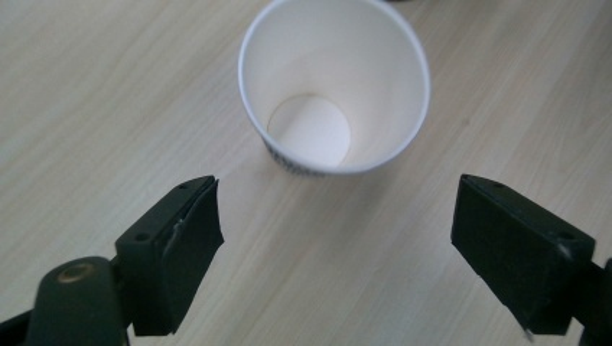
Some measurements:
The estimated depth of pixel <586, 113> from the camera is 24.3 centimeters.
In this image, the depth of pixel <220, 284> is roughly 19.2 centimeters.
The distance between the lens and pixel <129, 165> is 19.8 centimeters.
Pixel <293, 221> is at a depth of 20.3 centimeters.
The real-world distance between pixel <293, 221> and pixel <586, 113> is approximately 24.5 centimeters.
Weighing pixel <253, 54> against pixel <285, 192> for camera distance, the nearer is pixel <253, 54>.
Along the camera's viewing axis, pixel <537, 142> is 23.3 centimeters out.
